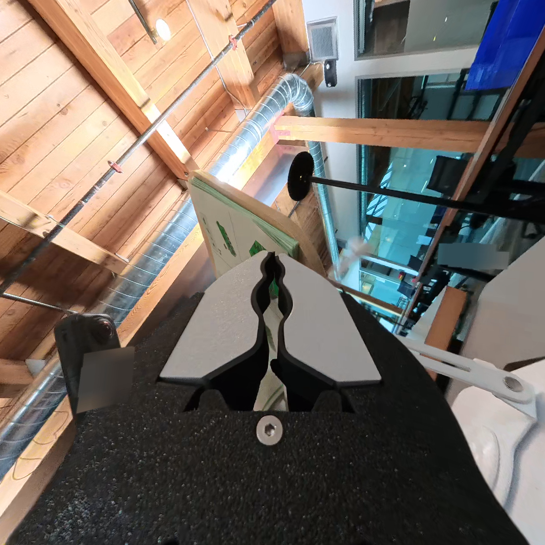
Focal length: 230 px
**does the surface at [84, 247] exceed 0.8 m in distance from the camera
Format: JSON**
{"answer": true}

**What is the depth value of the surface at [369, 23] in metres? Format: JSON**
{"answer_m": 2.78}

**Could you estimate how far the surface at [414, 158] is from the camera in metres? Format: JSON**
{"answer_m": 3.90}

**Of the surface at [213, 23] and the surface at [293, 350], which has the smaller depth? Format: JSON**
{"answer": "surface at [293, 350]"}

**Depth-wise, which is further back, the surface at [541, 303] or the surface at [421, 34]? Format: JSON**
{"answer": "surface at [421, 34]"}

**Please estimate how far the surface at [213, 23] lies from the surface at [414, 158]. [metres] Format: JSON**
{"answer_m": 3.47}

